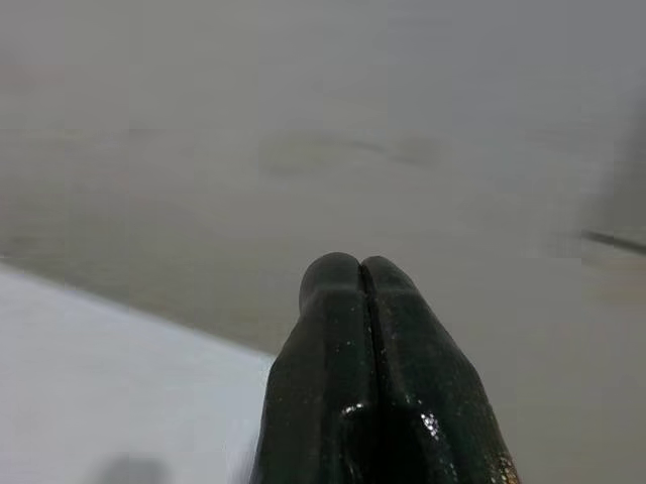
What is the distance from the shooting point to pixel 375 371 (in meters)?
0.06

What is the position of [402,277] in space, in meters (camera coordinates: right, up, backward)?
(0.016, -0.008, -0.086)

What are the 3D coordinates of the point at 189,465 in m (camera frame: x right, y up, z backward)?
(-0.070, -0.114, -0.208)

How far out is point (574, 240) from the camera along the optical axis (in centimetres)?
33.0

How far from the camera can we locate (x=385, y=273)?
0.09m

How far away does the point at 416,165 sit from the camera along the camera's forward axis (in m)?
0.34

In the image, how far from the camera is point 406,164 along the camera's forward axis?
1.134 ft

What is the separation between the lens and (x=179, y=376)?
0.26 m

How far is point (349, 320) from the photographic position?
2.71 inches

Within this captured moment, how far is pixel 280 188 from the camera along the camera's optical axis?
0.38 metres

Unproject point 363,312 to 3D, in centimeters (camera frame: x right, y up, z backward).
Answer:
(0.7, -1.2, -7.2)

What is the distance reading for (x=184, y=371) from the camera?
0.867ft

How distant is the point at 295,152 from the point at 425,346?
319 mm

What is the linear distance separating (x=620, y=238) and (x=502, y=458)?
1.102ft
